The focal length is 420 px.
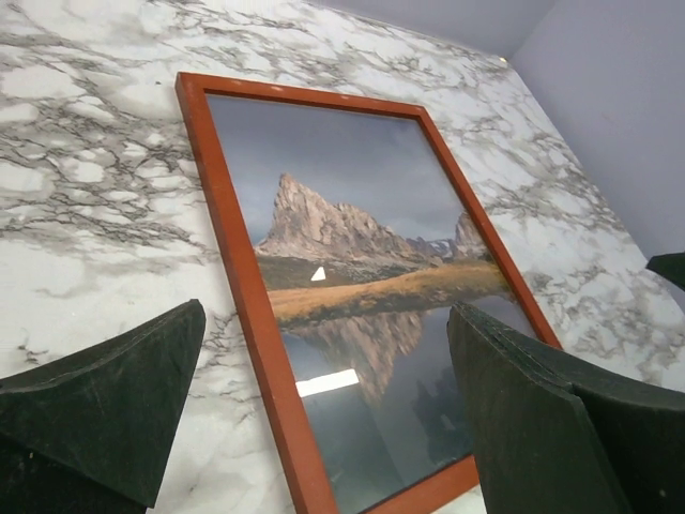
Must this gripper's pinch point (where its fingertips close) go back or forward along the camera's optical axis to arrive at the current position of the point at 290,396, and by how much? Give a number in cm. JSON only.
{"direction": "forward", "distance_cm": 14.4}

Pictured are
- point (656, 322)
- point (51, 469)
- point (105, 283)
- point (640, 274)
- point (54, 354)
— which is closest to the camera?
point (51, 469)

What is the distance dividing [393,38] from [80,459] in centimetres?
76.0

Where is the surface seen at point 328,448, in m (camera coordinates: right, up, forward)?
(-0.012, -0.131, 0.295)

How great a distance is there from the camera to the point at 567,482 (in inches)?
2.84

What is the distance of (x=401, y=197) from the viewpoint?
0.48 metres

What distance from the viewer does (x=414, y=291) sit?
1.349 ft

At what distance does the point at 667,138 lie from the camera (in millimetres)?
697

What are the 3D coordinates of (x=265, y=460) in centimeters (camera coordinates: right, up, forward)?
(-5.4, -13.5, 28.3)

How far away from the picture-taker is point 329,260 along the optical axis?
38.1 cm

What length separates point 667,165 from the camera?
69.9 cm

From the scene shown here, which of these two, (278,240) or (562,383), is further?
(278,240)

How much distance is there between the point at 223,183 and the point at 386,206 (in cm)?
17.9

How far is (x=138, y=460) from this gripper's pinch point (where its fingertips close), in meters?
0.07

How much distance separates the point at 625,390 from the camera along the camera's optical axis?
0.07m

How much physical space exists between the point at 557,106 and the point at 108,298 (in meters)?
0.89

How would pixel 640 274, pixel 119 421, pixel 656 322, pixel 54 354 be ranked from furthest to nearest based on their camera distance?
1. pixel 640 274
2. pixel 656 322
3. pixel 54 354
4. pixel 119 421

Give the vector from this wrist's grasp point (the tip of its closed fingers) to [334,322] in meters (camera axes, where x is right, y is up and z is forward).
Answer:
(-0.003, -0.032, 0.201)

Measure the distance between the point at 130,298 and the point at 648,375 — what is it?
613 millimetres

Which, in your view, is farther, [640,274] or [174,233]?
[640,274]

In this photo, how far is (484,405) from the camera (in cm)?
11.2

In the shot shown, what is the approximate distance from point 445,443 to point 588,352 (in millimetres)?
277

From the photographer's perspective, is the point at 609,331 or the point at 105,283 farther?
the point at 609,331

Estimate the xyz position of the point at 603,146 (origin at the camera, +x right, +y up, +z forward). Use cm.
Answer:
(48.4, 21.7, 77.9)

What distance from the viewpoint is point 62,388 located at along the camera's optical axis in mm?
76

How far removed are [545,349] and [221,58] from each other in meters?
0.49

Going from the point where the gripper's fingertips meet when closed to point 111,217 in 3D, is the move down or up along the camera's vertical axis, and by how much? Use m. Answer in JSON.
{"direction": "up", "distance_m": 0.053}
